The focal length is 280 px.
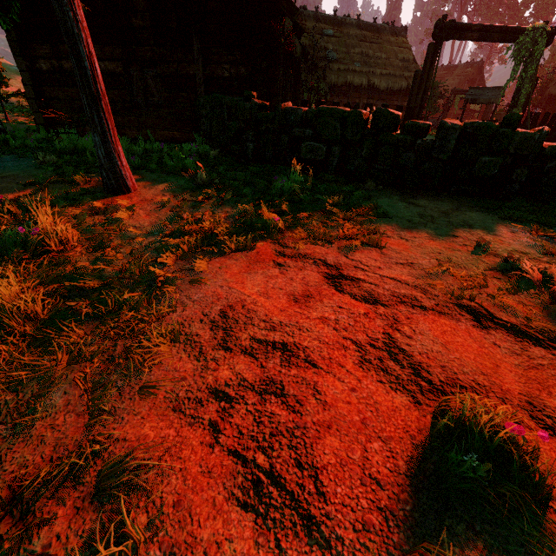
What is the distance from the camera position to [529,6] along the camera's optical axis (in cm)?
4728

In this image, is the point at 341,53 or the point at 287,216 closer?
the point at 287,216

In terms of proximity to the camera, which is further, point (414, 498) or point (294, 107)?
point (294, 107)

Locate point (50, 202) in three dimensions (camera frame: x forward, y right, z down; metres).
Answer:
(3.65, -2.98, -0.99)

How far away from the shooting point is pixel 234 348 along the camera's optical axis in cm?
165

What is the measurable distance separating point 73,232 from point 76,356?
5.83 ft

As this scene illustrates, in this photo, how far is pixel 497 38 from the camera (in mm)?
8789

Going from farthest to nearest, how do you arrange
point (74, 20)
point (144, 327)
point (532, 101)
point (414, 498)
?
point (532, 101) → point (74, 20) → point (144, 327) → point (414, 498)

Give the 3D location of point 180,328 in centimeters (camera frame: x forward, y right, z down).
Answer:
(177, -62, 32)

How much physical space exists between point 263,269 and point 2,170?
537 centimetres

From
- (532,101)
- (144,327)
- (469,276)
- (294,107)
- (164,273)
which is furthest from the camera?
(532,101)

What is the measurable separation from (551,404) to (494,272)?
1408 mm

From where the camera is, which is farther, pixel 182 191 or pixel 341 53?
pixel 341 53

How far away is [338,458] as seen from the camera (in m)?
1.15

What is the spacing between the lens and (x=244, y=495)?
102cm

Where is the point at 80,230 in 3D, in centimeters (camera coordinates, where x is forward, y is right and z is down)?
(305, -217, -52)

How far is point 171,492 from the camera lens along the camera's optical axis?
1.03m

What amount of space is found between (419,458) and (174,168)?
537 centimetres

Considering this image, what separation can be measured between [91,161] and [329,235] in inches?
192

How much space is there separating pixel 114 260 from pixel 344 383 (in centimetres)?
214

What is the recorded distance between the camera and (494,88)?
18391 mm

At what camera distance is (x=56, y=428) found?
1.22m

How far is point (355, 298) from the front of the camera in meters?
2.14
